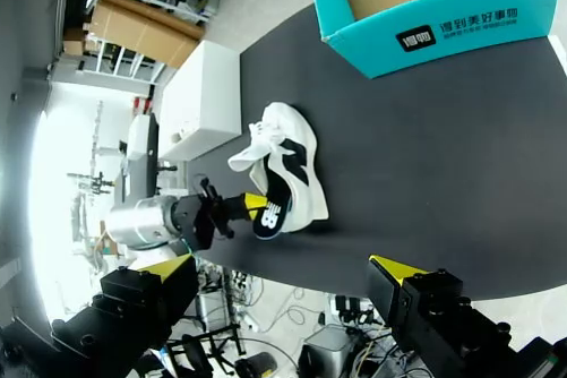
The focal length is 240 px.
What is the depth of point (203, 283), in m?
2.075
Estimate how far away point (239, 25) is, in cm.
230.5
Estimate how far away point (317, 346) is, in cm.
94.0
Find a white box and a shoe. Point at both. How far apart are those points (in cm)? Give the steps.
White box: at (199, 111), depth: about 59.0 cm
Shoe: at (277, 156), depth: about 43.8 cm
Difference across the image: about 25.0 cm
Depth difference = 59.0 - 43.8 = 15.2 cm
Total distance = sqrt(difference across the image^2 + depth difference^2) = sqrt(25.0^2 + 15.2^2) = 29.3 cm
